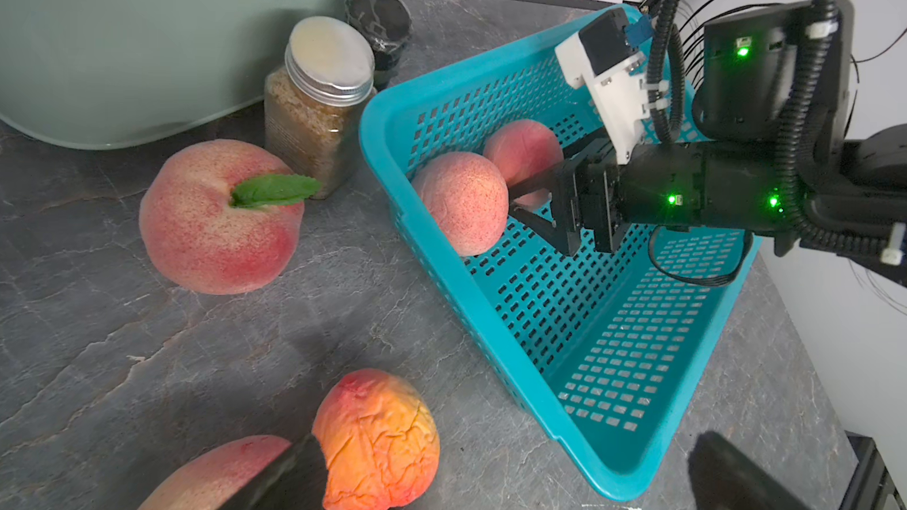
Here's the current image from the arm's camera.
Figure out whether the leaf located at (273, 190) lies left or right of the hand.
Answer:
left
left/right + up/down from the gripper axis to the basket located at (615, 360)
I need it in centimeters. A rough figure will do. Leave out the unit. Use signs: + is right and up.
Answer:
[9, -15]
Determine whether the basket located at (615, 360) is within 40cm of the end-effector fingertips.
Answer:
Yes.
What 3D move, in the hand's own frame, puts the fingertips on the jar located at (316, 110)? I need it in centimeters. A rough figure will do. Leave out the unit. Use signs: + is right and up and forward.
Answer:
[-10, 5, 15]
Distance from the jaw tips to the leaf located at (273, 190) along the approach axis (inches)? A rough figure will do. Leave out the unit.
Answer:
5
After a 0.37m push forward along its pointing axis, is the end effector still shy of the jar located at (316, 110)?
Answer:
No.
